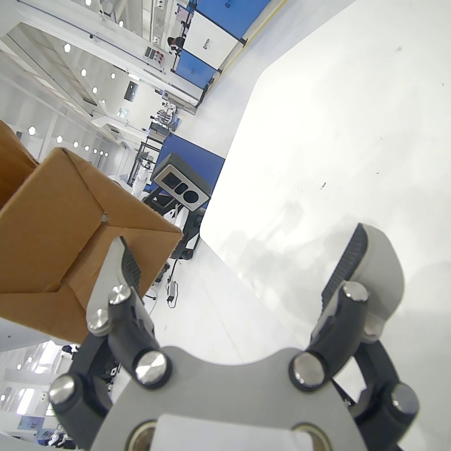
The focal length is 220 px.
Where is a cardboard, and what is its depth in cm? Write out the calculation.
Location: (30, 270)
Endpoints: (19, 323), (119, 186)
Size in the image = sqrt((119 - 19)^2 + (323 - 186)^2) = 170 px
Real size: about 8.7 cm
Depth = focal length * real size / size in the image = 220 * 8.7 / 170 = 11.3 cm
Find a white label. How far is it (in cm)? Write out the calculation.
Location: (188, 443)
Endpoints: (152, 441), (311, 441)
Size in the image = 311 - 152 = 159 px
Real size: about 3.4 cm
Depth = focal length * real size / size in the image = 220 * 3.4 / 159 = 4.7 cm
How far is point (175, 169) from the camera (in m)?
0.23
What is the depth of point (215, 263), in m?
2.31
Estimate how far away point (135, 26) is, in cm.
504.9
